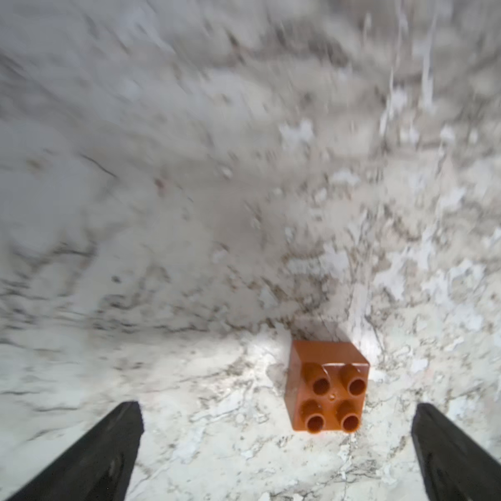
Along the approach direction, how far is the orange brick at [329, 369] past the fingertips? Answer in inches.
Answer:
0.9
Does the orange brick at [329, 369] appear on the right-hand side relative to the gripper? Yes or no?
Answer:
Yes.
